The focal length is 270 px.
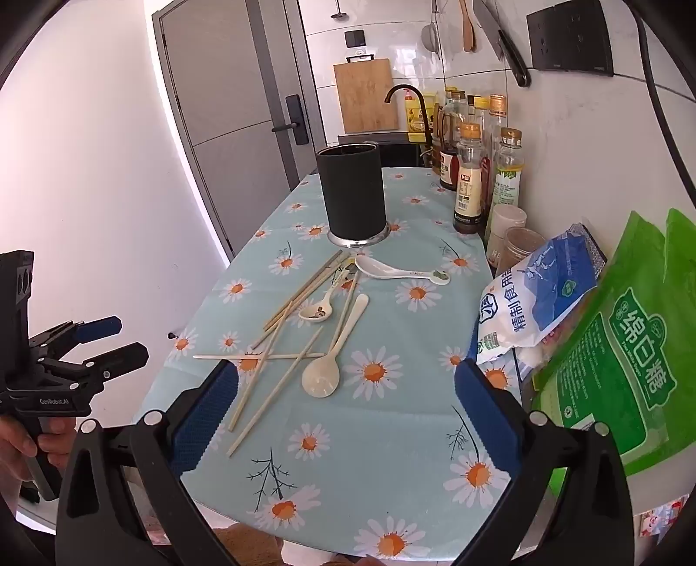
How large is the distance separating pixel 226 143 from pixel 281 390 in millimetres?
1534

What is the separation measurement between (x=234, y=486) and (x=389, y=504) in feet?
0.498

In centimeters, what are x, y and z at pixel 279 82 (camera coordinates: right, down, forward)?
(-33.2, -103.8, 101.9)

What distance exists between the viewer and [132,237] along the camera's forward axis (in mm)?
1112

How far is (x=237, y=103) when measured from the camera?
111.2 centimetres

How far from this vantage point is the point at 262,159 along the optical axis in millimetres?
1343

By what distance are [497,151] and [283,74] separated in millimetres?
1212

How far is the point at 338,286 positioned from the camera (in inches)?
15.70

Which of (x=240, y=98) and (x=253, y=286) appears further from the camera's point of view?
(x=240, y=98)

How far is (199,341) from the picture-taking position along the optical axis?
1.161 ft

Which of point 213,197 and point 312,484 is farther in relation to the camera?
point 213,197

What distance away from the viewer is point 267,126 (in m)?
1.200

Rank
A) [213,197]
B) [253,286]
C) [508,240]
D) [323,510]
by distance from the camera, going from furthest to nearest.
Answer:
[213,197]
[253,286]
[508,240]
[323,510]

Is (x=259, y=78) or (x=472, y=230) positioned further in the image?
(x=259, y=78)

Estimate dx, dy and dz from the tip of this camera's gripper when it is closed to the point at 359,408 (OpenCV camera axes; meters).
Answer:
(0.014, 0.085, 0.124)

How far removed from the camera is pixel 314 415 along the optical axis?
25.4cm

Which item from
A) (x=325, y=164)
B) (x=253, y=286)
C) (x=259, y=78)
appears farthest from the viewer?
(x=259, y=78)

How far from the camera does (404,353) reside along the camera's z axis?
29.4 centimetres

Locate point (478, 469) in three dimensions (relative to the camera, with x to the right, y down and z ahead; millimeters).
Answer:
(122, 165, 180)

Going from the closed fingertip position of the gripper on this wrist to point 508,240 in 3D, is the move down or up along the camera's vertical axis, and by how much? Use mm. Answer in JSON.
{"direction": "up", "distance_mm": 98}

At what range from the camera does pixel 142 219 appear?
1164 millimetres

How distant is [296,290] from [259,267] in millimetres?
110

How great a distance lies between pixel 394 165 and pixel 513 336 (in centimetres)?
110.1

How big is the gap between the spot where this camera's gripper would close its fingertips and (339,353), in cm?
18.4

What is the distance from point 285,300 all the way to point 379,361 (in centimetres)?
17.5

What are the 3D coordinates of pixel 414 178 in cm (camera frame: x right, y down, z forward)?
(19.8, -31.4, 69.5)

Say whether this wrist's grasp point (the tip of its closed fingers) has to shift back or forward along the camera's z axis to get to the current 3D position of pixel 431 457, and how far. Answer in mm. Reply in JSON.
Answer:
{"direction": "forward", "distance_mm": 72}
